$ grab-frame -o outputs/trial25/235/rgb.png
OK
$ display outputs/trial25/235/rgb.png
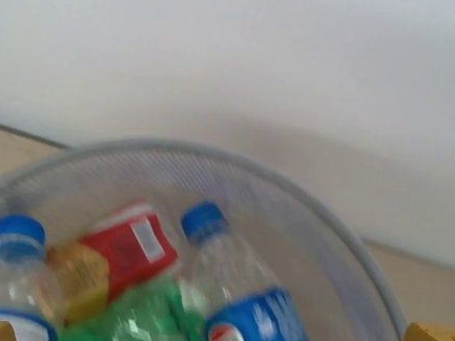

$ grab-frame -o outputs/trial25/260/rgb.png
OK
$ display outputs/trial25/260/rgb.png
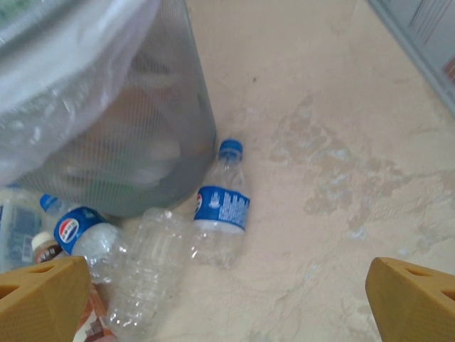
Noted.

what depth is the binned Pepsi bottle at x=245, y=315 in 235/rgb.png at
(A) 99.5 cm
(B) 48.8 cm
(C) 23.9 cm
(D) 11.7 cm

C

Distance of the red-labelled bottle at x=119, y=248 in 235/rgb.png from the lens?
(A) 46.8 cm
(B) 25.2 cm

B

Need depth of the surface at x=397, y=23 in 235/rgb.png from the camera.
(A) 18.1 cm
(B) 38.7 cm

B

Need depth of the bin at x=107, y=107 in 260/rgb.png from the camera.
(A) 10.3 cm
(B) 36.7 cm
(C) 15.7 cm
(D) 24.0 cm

C

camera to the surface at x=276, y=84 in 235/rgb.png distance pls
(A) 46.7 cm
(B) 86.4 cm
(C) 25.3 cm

A

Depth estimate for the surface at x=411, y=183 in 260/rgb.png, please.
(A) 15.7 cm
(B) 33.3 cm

B

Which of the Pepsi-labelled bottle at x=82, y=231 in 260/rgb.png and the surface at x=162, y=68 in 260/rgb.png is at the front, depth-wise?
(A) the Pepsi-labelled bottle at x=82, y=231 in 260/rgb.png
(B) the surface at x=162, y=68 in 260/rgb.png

B

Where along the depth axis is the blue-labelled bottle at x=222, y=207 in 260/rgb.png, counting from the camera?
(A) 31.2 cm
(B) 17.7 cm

A

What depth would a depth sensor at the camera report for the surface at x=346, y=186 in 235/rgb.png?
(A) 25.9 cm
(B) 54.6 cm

B

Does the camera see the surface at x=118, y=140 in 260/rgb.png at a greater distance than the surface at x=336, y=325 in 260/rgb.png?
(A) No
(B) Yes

A

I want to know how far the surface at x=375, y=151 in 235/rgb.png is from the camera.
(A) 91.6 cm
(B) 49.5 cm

B

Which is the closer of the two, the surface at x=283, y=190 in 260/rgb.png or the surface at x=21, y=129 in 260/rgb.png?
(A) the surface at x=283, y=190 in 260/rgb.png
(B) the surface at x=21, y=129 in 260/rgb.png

B

